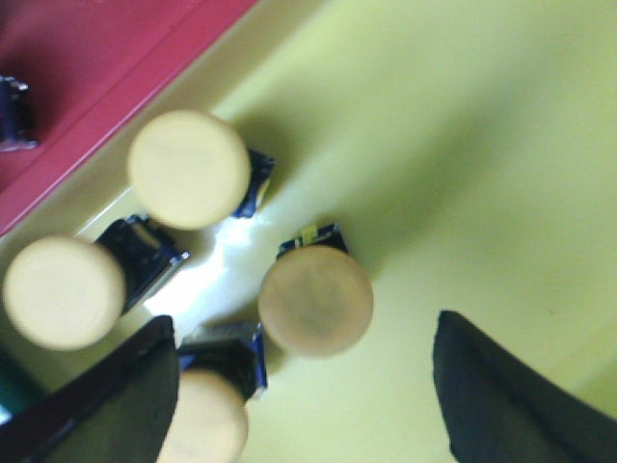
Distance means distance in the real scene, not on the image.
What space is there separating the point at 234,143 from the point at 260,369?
0.112m

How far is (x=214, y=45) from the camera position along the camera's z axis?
0.640 feet

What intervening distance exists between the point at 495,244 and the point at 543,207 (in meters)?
0.027

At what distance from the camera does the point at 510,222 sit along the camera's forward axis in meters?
0.224

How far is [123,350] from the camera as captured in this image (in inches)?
3.69

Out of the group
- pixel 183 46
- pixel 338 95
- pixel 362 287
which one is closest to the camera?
pixel 362 287

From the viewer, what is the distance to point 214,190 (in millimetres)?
154

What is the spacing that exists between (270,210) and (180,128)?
8.4 cm

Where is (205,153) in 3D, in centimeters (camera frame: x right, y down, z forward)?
(-3.2, -2.1, 15.4)

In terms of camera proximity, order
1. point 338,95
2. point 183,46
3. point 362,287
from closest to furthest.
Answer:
point 362,287
point 183,46
point 338,95

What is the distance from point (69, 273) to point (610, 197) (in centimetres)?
23.0

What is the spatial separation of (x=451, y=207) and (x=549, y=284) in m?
0.059

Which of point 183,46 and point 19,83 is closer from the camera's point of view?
point 183,46

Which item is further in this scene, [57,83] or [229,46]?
[57,83]

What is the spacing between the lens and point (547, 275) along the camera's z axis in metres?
0.226

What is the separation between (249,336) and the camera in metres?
0.220

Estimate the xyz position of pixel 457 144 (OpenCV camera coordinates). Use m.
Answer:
(0.071, -0.036, 0.223)

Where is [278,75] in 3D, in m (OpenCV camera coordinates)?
(-0.013, -0.068, 0.223)

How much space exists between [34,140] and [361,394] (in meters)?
0.198

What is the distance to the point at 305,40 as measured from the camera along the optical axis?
22.1 cm

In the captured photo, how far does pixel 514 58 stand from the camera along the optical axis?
21.9 centimetres

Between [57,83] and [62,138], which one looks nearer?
[62,138]

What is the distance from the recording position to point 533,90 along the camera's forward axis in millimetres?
219
